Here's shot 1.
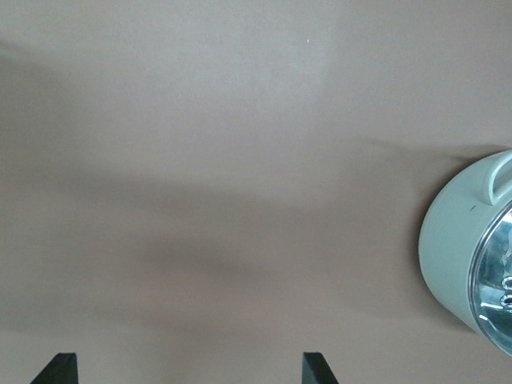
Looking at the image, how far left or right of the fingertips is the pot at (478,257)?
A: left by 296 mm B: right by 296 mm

B

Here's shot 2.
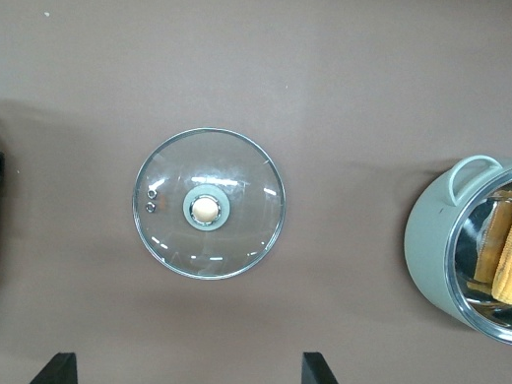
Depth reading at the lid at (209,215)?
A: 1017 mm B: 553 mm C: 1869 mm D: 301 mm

B

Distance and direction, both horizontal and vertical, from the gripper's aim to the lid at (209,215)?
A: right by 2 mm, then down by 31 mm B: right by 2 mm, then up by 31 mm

B

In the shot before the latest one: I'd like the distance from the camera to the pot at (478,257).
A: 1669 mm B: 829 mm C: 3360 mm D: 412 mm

D

